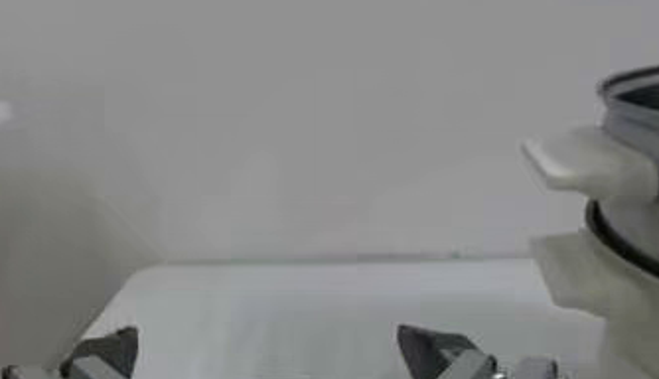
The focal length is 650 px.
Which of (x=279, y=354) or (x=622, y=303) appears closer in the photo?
(x=622, y=303)

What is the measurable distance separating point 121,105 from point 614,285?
0.545m

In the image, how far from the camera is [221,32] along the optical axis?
0.683 m

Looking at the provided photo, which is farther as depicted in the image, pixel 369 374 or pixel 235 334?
pixel 235 334

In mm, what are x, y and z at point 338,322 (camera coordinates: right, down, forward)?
(6, 119, 593)

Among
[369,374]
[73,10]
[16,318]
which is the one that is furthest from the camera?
[16,318]

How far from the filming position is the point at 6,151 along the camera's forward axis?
0.725 metres

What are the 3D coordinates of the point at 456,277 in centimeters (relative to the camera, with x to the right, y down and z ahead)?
(12.4, 8.8, 67.9)

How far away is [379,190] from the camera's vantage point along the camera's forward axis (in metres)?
0.720

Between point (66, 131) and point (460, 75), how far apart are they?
0.437 m

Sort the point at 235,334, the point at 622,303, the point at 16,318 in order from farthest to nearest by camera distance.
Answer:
the point at 16,318 > the point at 235,334 > the point at 622,303

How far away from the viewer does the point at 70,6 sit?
0.681 meters

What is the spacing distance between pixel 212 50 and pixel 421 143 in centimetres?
24.2

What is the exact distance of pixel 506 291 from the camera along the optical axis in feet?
2.117

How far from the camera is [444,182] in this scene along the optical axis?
28.13 inches

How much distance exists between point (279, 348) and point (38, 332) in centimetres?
40.4

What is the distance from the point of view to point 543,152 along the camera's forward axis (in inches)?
13.82

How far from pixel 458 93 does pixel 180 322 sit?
36.1 centimetres

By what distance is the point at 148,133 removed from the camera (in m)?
0.713

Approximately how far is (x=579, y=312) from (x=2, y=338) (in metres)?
0.668

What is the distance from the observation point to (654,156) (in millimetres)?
308

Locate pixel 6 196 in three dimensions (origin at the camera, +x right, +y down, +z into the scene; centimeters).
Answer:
(-39.0, 0.8, 74.0)

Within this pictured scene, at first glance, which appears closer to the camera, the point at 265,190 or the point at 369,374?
the point at 369,374
